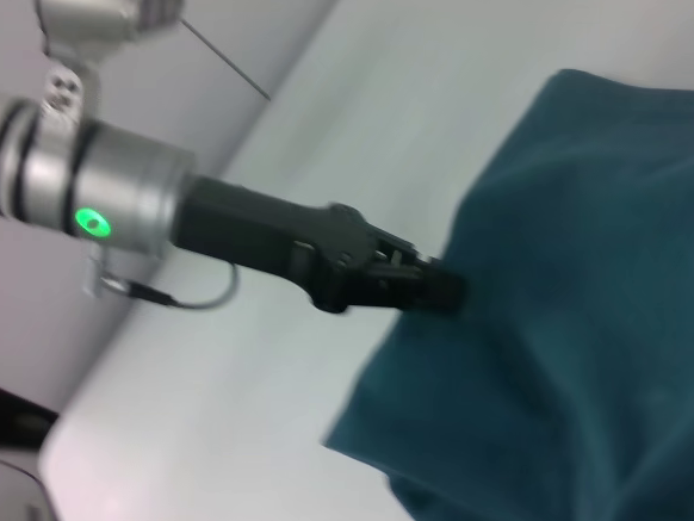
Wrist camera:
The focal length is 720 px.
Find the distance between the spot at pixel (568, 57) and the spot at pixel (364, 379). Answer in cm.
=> 24 cm
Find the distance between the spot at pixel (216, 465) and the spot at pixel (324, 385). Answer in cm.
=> 11 cm
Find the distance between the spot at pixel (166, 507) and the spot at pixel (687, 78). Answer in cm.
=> 44 cm
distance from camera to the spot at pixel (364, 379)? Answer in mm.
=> 436 mm
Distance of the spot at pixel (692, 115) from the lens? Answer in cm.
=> 37 cm
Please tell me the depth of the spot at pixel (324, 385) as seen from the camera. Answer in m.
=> 0.47 m
